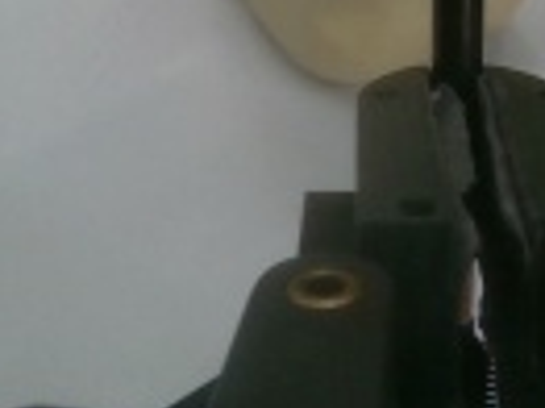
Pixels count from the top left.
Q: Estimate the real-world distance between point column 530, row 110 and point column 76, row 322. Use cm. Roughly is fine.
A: About 14 cm
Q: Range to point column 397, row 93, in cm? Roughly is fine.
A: About 11 cm
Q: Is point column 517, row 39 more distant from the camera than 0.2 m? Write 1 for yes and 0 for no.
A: 1
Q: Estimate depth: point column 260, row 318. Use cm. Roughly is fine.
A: About 7 cm
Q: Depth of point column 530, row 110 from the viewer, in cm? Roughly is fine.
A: About 10 cm
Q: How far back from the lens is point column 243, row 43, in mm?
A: About 258 mm
